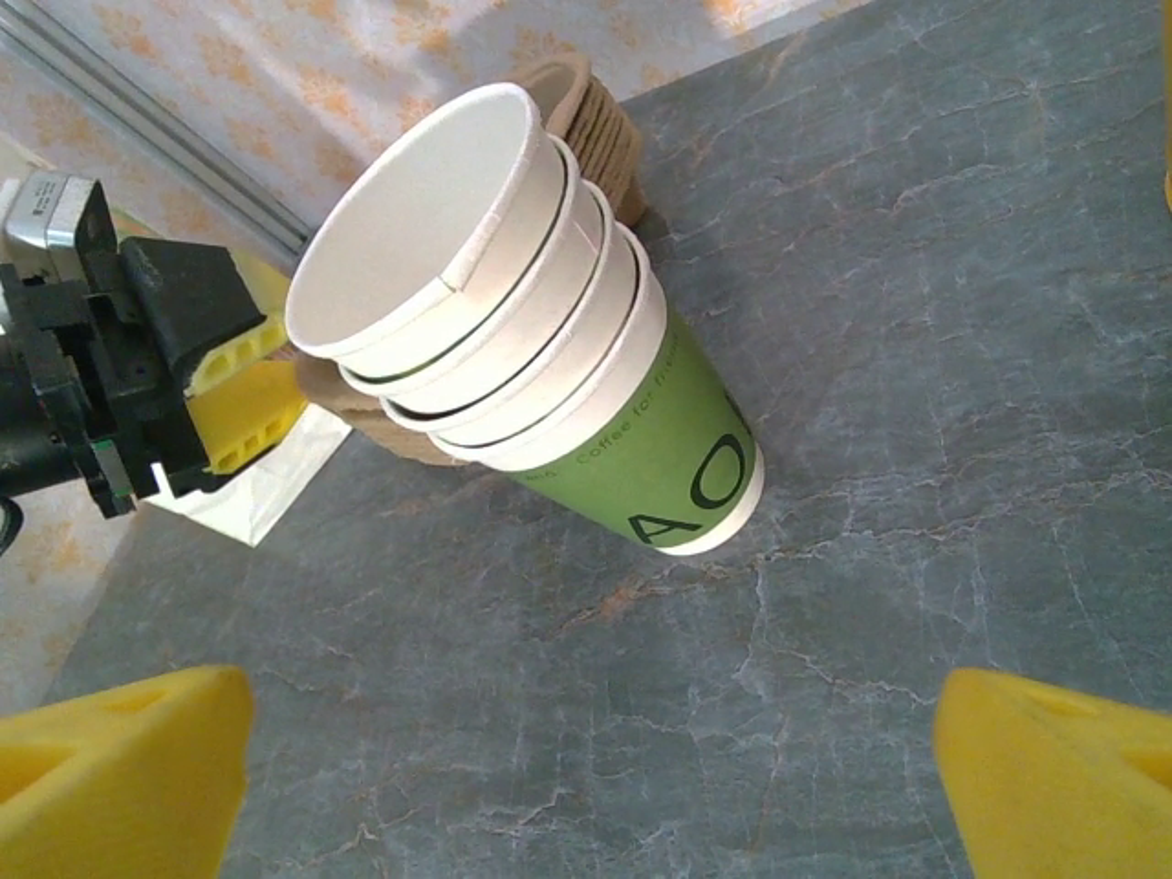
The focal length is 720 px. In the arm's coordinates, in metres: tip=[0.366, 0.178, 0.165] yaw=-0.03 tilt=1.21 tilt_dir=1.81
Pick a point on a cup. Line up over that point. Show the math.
Cup: at (445, 220)
Going straight down, the gripper lands at: (923, 849)
Gap right in the image ≈ -0.045 m
Gap up in the image ≈ 0.137 m
Image right, in the arm's axes = (cos(yaw), sin(yaw)) = (cos(-0.03), sin(-0.03)) = (1.000, -0.030)
Image up, in the arm's axes = (-sin(yaw), cos(yaw)) = (0.030, 1.000)
Move = gap right × image right + gap up × image up = -0.045 × (1.000, -0.030) + 0.137 × (0.030, 1.000) = (-0.041, 0.138) m
New position = tip + move = (0.366, 0.178) + (-0.041, 0.138) = (0.325, 0.316) m
Length of the move = √((-0.041)² + 0.138²) = 0.144 m
Lined up before moving (within 0.02 m)? 0.144 ≥ 0.02, so no
